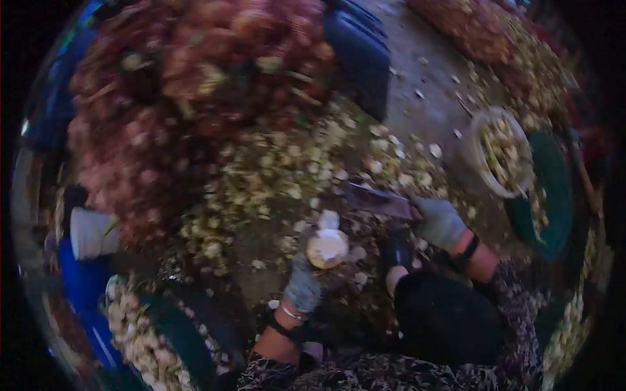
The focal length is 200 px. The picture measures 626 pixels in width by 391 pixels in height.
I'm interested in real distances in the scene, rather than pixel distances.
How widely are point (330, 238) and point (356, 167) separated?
1.374 ft

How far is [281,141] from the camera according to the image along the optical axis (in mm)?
638

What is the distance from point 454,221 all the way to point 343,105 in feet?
1.75

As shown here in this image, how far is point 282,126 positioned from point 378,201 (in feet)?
1.45

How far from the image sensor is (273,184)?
0.64 m

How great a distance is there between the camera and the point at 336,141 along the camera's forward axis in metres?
0.66

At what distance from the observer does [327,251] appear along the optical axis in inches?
10.44

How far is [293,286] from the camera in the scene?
287mm

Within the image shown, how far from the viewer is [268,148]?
61.3 centimetres

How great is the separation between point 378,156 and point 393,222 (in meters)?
0.23

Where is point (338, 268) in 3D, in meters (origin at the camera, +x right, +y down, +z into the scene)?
(0.032, 0.093, 0.257)

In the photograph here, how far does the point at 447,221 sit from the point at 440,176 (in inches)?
13.32

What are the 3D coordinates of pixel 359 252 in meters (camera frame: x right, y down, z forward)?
(0.138, 0.164, 0.586)

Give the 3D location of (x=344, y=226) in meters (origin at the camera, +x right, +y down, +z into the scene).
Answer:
(0.089, 0.082, 0.597)

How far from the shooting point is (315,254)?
0.876 ft

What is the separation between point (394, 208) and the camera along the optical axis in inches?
12.89

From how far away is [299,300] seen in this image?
0.28 meters
